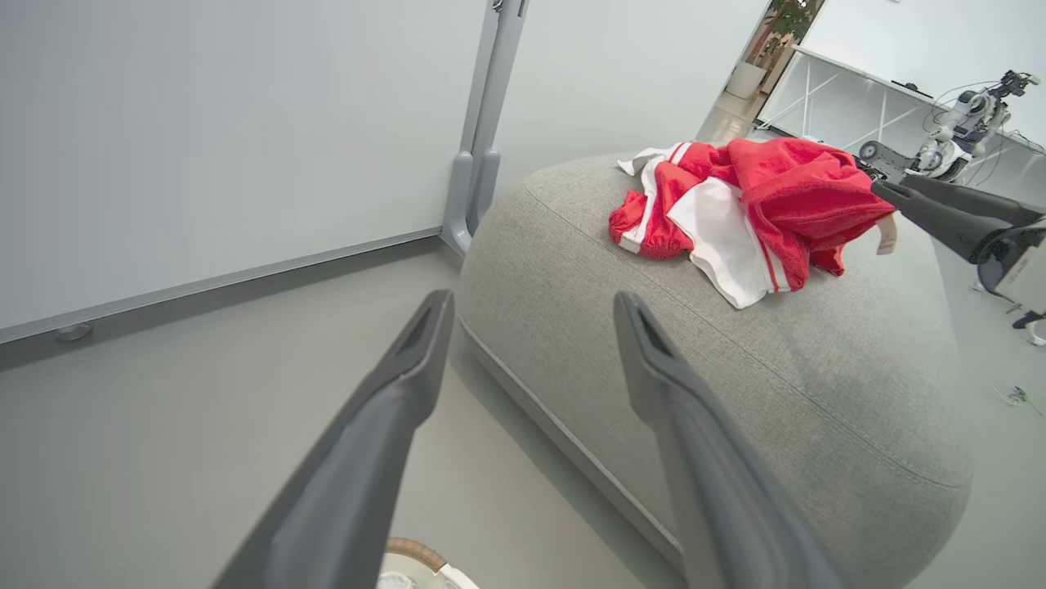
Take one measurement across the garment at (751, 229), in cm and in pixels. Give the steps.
Actual span ≈ 16.5 cm
Edges: (750, 141), (753, 302)
Apparent span = √((753 − 750)² + (302 − 141)²) = 161 px
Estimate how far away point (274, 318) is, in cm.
61.7
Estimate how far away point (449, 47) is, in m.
0.584
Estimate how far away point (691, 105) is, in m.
1.231
